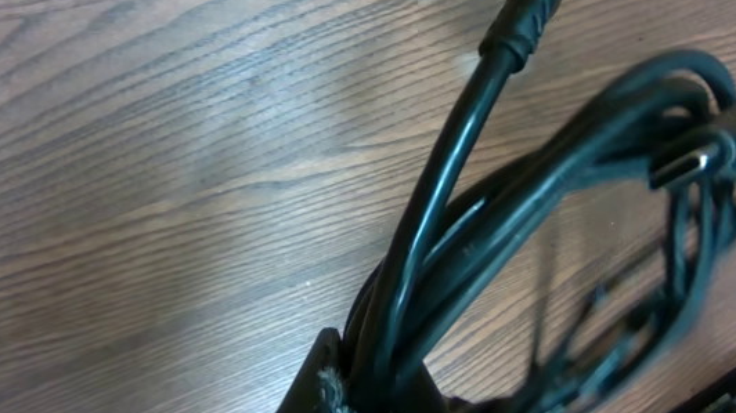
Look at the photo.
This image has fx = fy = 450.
Prompt: Of the two, the spot at x=42, y=194 and the spot at x=613, y=294, which one is farther back?
Response: the spot at x=613, y=294

Prompt: In terms of depth, which comes first from the camera: the spot at x=724, y=40 or the spot at x=76, y=163?
Response: the spot at x=76, y=163

Prompt: How much distance separates the camera from the spot at x=194, y=343, in metres?
Response: 0.297 metres

Prompt: Is distance camera to the spot at x=238, y=151 smaller than 0.7 metres? Write 1 for yes and 0 for no.
Response: 1

Prompt: Compute the depth of the spot at x=24, y=181 in camera coordinates. Report lengths in metres.
Response: 0.255 metres

Prompt: Please determine how far apart the spot at x=724, y=40 and the spot at x=194, y=343 are. Report lengths in metres.
Response: 0.556 metres

